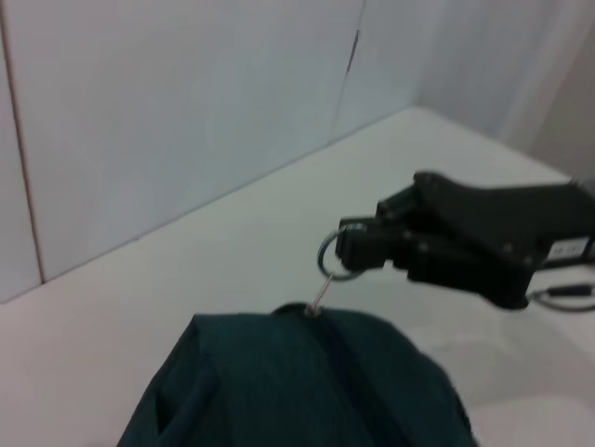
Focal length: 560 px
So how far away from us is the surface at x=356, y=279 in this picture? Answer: The depth is 0.543 metres.
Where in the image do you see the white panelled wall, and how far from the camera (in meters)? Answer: x=187, y=122, 0.491 metres
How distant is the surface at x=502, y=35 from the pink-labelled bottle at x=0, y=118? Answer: I don't see a pink-labelled bottle.
